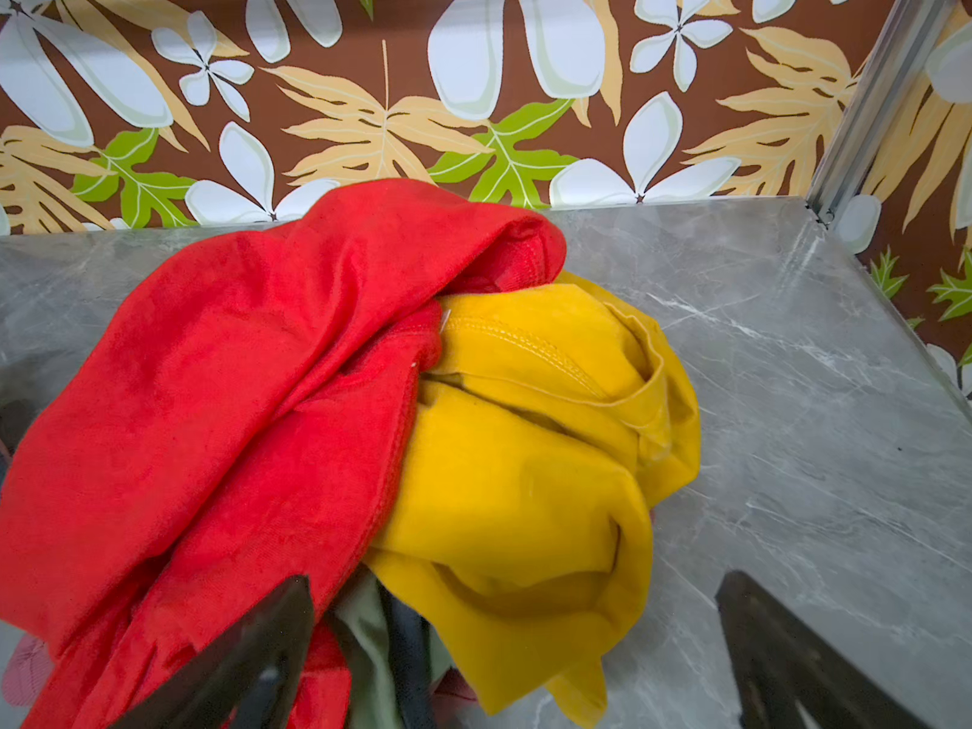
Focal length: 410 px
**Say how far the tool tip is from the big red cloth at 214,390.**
about 14.1cm

